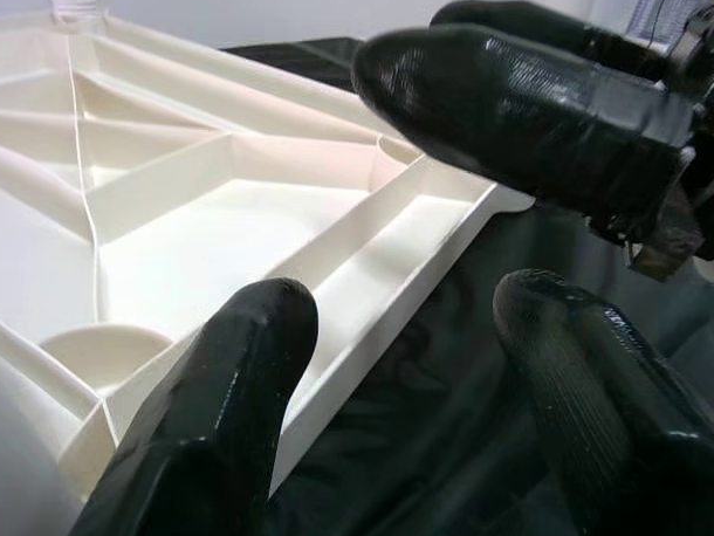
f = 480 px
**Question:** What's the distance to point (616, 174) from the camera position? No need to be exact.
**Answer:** Roughly 8 centimetres

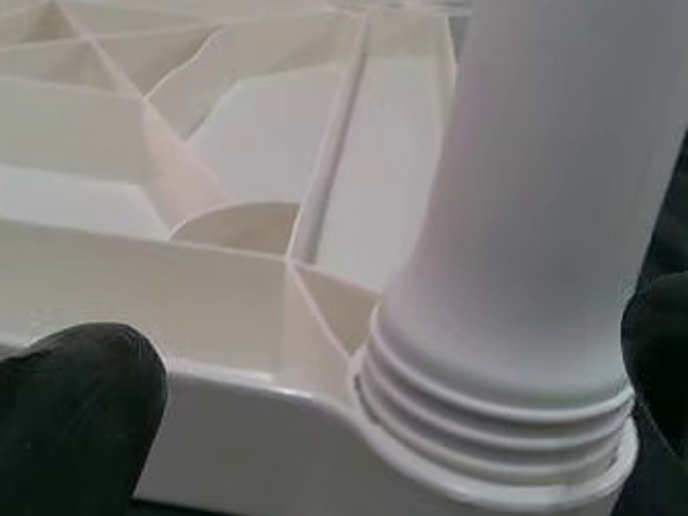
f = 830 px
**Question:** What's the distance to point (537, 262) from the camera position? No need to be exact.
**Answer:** Roughly 12 centimetres

